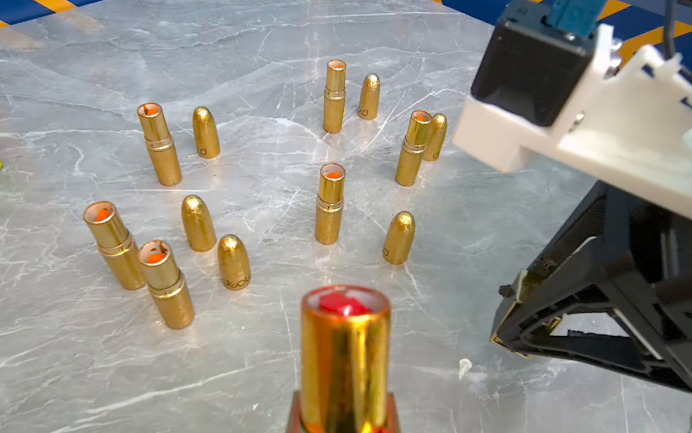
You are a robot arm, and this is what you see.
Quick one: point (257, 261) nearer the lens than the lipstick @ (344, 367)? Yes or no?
No

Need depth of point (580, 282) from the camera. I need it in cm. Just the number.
14.8

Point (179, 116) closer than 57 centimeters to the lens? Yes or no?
Yes

